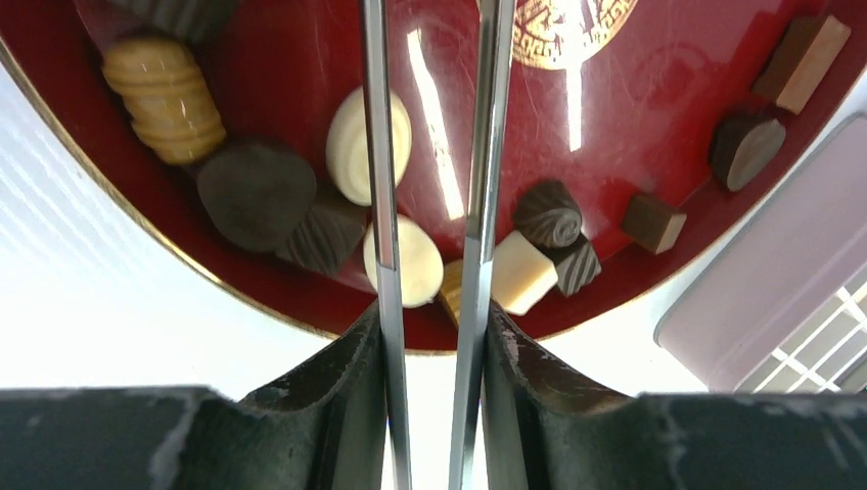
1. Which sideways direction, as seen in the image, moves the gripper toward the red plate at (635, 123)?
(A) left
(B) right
(B)
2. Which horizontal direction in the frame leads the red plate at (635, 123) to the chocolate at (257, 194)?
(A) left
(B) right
(A)
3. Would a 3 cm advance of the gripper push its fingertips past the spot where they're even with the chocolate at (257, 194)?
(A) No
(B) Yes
(B)
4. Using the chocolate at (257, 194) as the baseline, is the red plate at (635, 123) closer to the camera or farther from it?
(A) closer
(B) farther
(B)
